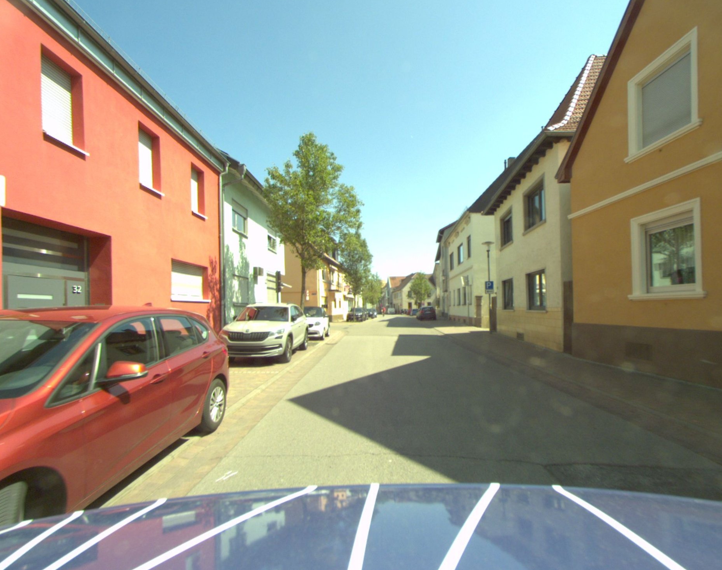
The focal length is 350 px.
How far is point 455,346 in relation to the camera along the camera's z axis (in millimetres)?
22248

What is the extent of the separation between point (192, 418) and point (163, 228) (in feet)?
25.5

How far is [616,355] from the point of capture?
790 cm

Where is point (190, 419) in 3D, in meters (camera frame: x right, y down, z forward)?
(-1.91, 1.53, 3.99)

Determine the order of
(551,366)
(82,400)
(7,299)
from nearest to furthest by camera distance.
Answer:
(82,400) < (7,299) < (551,366)

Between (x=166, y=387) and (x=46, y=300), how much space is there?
5.67m

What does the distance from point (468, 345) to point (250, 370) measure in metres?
16.9

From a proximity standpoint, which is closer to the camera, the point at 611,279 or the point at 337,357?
the point at 611,279

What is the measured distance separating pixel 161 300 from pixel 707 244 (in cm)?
1220

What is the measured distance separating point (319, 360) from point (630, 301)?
8533mm

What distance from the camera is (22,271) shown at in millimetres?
6778

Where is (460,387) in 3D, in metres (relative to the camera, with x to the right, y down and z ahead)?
(2.91, 2.98, 9.99)

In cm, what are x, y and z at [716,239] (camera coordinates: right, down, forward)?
(606, -76, 584)

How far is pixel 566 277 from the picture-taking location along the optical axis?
10473 mm

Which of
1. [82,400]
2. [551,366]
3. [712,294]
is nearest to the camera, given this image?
[82,400]

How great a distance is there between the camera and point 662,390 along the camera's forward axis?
262 inches

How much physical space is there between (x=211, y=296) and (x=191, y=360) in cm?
897

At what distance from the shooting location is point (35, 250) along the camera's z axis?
7.06m

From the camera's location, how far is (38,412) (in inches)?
89.0

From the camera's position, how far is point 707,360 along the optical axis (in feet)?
19.1

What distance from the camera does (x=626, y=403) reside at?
7447 mm

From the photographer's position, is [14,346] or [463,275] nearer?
[14,346]

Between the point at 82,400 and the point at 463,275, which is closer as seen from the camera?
the point at 82,400
